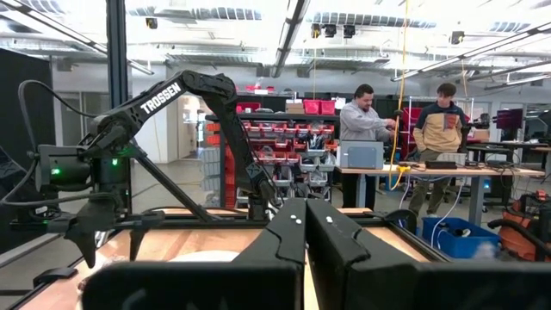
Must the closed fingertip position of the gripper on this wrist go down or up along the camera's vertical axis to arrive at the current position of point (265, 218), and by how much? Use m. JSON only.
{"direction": "down", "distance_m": 0.152}

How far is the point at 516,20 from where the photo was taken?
11.514 ft

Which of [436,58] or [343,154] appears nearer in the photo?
[343,154]

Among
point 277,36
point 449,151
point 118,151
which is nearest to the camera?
point 118,151

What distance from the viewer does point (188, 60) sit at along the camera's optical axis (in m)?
4.725

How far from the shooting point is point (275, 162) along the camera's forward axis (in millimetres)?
2200

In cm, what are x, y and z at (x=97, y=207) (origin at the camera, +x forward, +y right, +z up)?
(45.8, -29.6, -8.5)

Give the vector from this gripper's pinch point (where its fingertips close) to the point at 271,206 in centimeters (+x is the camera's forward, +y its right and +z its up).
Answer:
(65.9, -2.4, -12.0)

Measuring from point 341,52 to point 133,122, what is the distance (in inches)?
178.44

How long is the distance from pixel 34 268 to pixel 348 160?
98.27 inches

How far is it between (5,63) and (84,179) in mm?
2289

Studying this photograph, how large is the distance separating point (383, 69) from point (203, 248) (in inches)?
193.55

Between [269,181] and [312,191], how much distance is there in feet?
5.155

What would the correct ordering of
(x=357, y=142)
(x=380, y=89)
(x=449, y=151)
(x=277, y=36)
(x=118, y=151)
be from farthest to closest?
(x=380, y=89) → (x=277, y=36) → (x=449, y=151) → (x=357, y=142) → (x=118, y=151)

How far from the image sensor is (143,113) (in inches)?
21.25

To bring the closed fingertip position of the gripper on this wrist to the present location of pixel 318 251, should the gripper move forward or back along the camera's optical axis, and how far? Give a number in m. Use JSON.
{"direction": "back", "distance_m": 0.028}

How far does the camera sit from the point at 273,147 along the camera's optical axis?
223.7 cm

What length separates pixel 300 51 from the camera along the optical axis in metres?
4.617

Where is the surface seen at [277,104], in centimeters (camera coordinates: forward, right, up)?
(256.7, 1.2, 47.2)

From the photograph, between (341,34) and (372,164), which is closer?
(372,164)

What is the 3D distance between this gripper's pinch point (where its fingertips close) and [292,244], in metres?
0.044

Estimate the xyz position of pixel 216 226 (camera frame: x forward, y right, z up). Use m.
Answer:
(0.742, -0.160, -0.189)

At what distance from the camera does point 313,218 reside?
0.278 ft

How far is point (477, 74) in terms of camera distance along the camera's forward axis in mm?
4689

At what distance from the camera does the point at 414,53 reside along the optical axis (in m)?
4.579

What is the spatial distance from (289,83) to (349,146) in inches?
113.04

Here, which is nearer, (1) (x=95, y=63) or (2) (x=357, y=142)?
(2) (x=357, y=142)
